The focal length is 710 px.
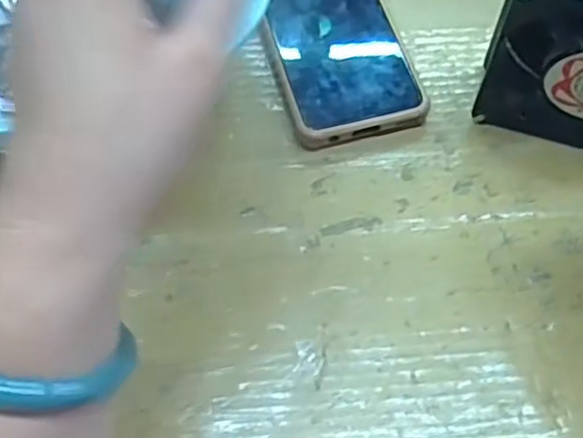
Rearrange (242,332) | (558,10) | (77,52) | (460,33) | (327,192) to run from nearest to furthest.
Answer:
(77,52), (558,10), (242,332), (327,192), (460,33)

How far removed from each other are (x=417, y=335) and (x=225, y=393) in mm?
98

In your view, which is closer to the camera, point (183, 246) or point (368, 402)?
point (368, 402)

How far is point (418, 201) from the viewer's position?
0.387 m

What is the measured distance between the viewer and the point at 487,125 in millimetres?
407

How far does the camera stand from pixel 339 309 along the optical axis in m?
0.360

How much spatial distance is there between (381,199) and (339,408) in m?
0.117

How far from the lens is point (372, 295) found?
1.190 feet

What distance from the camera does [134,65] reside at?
0.223 metres

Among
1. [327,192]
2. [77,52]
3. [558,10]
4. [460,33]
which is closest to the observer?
[77,52]

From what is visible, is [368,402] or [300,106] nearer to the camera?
[368,402]

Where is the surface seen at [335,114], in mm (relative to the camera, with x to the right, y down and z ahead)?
(25, -59, 397)

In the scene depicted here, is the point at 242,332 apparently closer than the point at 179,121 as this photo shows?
No

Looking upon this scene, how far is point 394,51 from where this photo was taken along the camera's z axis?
1.375 feet

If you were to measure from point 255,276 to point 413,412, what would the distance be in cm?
10.5

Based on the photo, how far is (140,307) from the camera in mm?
361

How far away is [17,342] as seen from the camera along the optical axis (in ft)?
0.730

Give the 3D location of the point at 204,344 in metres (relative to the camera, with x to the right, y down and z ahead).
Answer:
(-0.043, 0.062, 0.354)

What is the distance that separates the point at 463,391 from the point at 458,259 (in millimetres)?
69

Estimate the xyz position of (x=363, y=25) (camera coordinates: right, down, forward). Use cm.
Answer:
(4.4, -11.8, 43.0)

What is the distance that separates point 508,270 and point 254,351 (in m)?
0.137

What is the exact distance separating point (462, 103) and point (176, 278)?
194 millimetres

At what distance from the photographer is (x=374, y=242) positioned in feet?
1.235
